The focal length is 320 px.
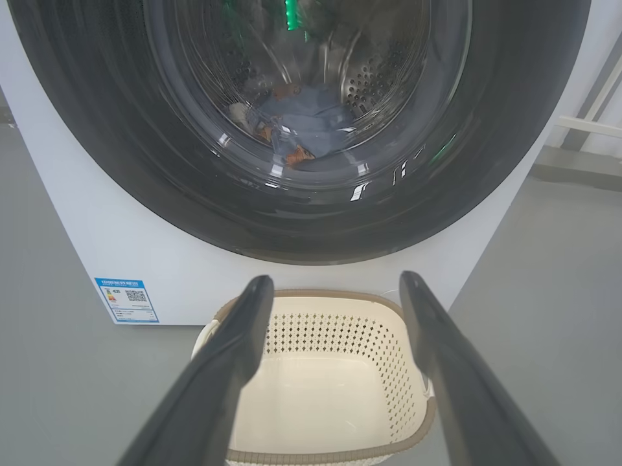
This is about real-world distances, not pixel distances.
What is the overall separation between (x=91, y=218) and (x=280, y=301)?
267mm

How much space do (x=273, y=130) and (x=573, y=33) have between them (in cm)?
34.2

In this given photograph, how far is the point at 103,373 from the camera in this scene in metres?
0.509

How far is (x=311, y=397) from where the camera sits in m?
0.506

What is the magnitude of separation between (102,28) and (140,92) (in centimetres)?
5.7

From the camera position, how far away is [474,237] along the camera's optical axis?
17.66 inches

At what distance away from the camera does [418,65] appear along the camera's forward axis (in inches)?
13.56

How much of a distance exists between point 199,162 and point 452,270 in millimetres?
400

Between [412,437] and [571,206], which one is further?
[571,206]

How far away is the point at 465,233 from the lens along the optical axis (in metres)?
0.443

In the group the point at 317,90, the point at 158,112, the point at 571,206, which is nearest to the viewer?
the point at 158,112

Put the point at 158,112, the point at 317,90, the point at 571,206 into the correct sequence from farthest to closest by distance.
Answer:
1. the point at 571,206
2. the point at 317,90
3. the point at 158,112

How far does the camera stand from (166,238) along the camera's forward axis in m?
0.432

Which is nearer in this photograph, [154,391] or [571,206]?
[154,391]

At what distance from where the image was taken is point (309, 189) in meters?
0.393

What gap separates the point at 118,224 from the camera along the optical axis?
1.368ft

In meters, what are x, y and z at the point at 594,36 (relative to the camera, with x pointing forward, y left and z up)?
(0.275, -0.286, 0.200)

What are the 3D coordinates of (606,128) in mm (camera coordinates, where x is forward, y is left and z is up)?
(1001, -1065, 379)

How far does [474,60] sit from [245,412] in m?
0.538

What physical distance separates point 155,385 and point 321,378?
9.84 inches

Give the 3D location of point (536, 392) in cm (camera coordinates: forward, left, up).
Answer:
(50.9, -39.0, -27.9)

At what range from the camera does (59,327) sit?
0.559 meters

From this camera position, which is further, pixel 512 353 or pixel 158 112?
pixel 512 353
